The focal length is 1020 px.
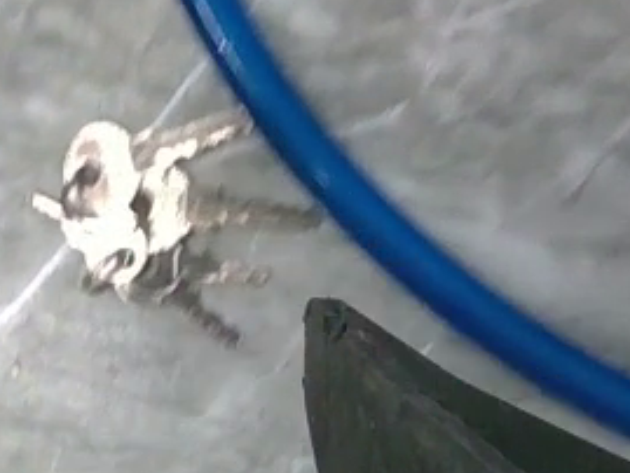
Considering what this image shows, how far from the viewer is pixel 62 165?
0.748ft

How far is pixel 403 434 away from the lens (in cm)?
10.4

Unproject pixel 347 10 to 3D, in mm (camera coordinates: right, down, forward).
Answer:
(6, -48, 220)

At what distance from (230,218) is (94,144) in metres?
0.04

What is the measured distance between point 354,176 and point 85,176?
61 millimetres

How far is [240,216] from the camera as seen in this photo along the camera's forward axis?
0.746 feet

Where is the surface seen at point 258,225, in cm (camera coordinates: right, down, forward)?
(-1.3, -0.2, 22.7)

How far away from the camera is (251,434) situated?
23.4cm

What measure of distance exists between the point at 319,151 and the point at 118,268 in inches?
2.11

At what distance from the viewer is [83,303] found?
0.762ft

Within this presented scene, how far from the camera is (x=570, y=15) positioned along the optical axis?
0.22m

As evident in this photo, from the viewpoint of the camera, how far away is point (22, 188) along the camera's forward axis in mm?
229

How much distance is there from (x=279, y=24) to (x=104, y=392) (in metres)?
0.09

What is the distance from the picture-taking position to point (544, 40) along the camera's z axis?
0.22 metres

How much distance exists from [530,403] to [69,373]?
10.1 cm

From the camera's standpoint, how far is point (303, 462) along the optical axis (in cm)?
23.4

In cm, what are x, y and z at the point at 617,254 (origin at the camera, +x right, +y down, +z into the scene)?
(5.9, 0.3, 22.4)

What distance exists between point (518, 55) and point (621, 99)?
0.02 meters
